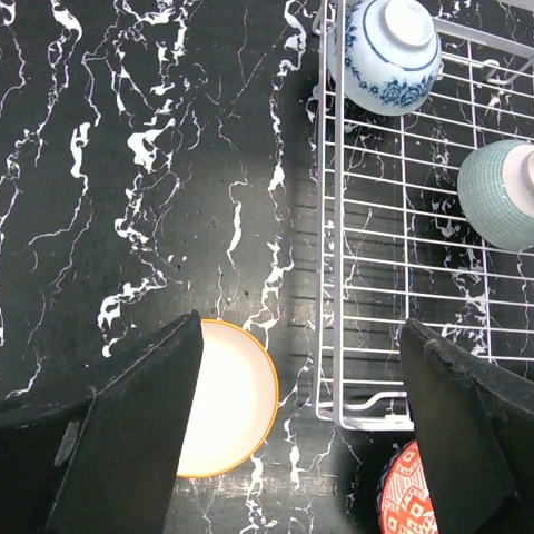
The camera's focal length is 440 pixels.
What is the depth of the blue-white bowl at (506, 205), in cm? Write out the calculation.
True size ≈ 10.1 cm
Opposite edges: (507, 249), (516, 140)
Size in pixels = √((516 - 507)² + (249 - 140)²) = 109 px
Distance = focal length × true size / size in pixels = 440 × 10.1 / 109 = 40.8 cm
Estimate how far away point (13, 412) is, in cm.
6.6
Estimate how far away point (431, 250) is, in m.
0.455
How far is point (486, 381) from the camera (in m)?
0.089
